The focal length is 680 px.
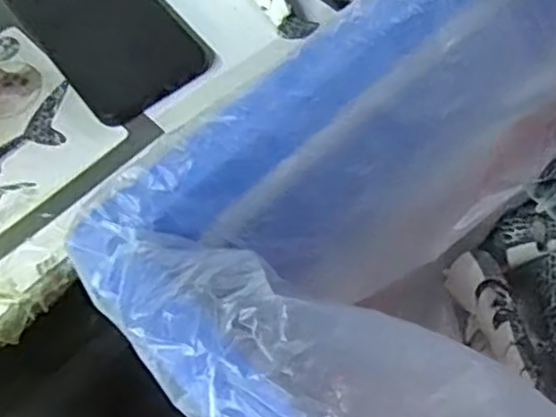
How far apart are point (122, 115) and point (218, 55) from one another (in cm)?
6.8

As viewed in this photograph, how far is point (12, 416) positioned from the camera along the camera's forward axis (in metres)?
1.069

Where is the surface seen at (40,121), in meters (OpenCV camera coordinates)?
(-0.140, -0.052, 0.439)

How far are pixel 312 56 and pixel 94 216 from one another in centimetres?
11.2

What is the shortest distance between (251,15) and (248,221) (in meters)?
0.184

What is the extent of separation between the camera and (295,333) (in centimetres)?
24.3

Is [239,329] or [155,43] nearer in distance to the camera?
[239,329]

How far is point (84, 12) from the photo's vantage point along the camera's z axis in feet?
1.537

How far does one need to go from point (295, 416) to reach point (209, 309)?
0.161ft

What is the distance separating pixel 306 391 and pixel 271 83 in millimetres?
128

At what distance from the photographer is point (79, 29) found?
46.3 centimetres

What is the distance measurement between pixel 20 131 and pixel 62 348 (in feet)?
2.272

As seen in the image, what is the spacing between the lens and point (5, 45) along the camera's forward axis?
47.2 cm

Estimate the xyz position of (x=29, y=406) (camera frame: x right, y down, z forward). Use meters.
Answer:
(-0.361, 0.296, 1.073)

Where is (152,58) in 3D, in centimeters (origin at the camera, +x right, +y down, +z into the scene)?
(-7.5, -9.2, 43.7)

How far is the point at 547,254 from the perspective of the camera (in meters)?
0.608

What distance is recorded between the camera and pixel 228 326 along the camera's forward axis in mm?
246

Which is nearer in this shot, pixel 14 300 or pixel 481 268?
pixel 14 300

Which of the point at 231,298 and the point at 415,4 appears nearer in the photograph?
the point at 231,298

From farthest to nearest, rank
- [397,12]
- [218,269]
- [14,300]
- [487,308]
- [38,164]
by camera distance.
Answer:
[487,308]
[38,164]
[14,300]
[397,12]
[218,269]

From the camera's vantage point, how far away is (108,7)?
1.530 ft

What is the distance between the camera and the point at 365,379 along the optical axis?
234 millimetres

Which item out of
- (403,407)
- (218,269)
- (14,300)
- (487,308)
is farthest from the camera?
(487,308)
